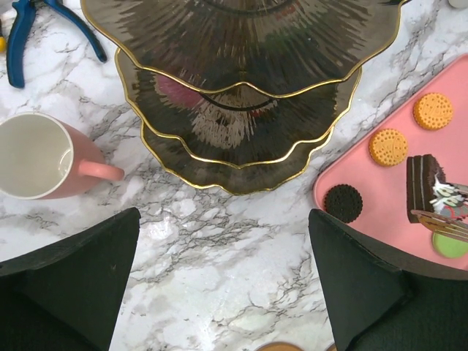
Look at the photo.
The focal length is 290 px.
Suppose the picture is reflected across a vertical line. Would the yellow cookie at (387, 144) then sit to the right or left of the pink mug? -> left
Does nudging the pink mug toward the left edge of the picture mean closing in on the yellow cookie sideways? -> no
